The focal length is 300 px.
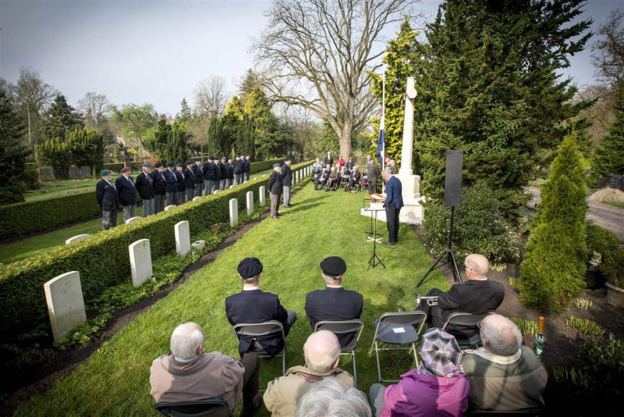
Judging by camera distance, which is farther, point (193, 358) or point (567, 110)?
point (567, 110)

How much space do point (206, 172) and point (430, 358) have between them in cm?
1576

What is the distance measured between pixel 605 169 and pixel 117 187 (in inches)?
1196

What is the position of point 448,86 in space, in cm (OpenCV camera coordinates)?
(412, -369, 907)

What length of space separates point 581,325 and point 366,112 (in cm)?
2602

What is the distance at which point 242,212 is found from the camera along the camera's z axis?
13.1 metres

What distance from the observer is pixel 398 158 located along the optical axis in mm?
18781

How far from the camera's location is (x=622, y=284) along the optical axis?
5168mm

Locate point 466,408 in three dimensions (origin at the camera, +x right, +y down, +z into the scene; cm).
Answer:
(109, 141, 212)

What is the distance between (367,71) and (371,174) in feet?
35.8

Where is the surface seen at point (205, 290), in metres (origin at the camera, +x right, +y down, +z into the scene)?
(-2.14, 1.64, 6.03)

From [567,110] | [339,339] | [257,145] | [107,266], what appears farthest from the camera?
[257,145]

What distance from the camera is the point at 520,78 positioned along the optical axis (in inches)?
329

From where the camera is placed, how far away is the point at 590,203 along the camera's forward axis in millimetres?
17203

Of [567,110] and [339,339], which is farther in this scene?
[567,110]

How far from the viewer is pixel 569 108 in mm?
7898

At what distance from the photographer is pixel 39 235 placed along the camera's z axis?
1041cm

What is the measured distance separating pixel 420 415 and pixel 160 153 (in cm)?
3173

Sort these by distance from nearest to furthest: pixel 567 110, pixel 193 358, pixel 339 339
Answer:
pixel 193 358 → pixel 339 339 → pixel 567 110

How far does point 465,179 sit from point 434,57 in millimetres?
4587

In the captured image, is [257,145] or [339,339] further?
[257,145]

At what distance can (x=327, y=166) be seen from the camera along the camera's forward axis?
762 inches

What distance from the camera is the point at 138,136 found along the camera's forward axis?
59938 millimetres
